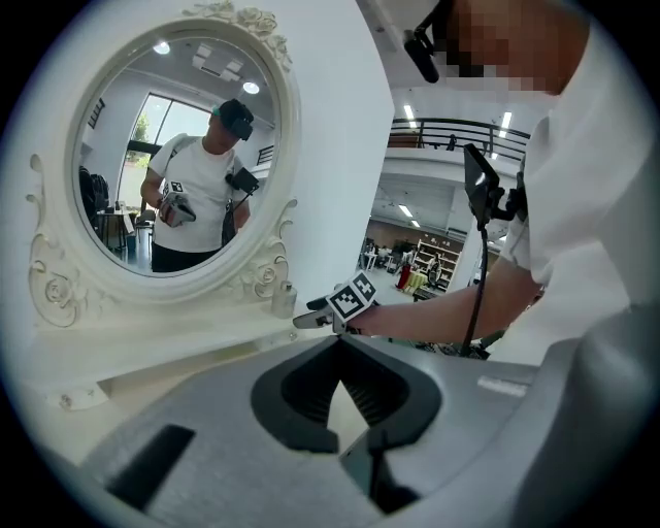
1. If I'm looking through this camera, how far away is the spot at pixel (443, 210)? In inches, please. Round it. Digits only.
143
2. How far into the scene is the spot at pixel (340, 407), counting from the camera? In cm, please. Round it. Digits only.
28
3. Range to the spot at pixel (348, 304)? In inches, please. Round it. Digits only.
12
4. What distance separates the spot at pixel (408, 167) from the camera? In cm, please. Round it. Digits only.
237
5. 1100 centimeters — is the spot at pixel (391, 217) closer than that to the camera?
Yes.
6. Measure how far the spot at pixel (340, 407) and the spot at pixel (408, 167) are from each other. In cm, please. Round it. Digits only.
322
